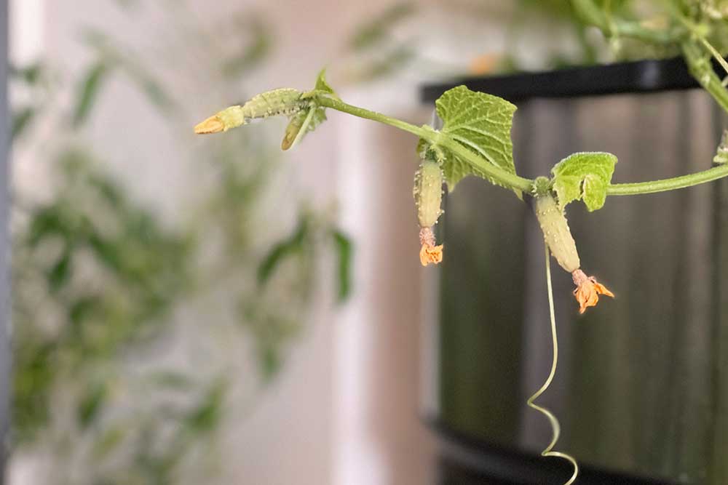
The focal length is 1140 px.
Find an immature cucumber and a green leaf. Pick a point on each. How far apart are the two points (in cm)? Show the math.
Immature cucumber: pixel (254, 110), depth ~ 39.2 cm
Green leaf: pixel (476, 131), depth ~ 42.9 cm
Difference across the image ~ 8.0 cm
Depth difference = 42.9 - 39.2 = 3.7 cm
Straight-line distance = sqrt(difference across the image**2 + depth difference**2) = sqrt(8.0**2 + 3.7**2) = 8.8 cm
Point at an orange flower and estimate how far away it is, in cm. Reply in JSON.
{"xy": [587, 290], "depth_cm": 39.5}
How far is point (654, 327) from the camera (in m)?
0.549
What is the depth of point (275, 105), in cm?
40.1
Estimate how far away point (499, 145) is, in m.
0.426
